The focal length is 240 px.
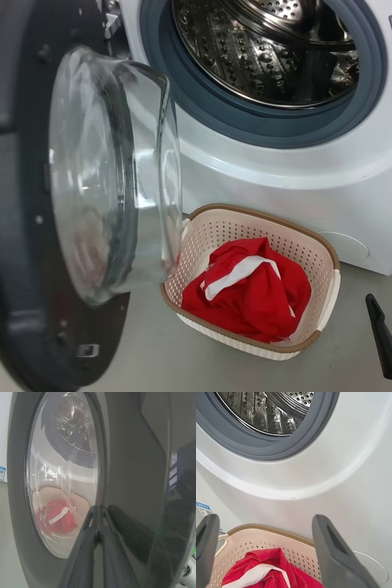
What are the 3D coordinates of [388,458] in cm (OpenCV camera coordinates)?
(11.9, -3.9, 32.2)

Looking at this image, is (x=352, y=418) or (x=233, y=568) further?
(x=233, y=568)

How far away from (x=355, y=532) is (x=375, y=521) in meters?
0.05

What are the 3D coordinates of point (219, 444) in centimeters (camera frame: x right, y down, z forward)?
(-16.1, -9.8, 49.7)

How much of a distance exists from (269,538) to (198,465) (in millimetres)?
247

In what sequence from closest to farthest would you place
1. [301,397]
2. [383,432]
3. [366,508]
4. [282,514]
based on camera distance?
[383,432]
[366,508]
[282,514]
[301,397]

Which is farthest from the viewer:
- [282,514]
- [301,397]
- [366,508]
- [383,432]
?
[301,397]

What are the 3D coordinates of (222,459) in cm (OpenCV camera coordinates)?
(-16.3, -7.0, 51.9)

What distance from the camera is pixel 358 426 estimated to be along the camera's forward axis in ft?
1.10

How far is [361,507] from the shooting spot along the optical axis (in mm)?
392

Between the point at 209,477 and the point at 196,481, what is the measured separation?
0.07 metres

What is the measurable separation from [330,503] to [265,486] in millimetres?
153

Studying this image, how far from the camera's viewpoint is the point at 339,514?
42.1 centimetres

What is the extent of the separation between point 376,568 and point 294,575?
6.18 inches

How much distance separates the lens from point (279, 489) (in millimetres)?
484

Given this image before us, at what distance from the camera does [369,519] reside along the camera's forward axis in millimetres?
398

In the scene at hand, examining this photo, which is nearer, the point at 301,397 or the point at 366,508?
the point at 366,508

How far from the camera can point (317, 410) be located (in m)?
0.34

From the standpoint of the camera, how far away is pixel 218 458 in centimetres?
52.4

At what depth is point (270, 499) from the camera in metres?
0.49

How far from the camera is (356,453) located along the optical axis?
350 mm

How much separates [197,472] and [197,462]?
0.04 metres
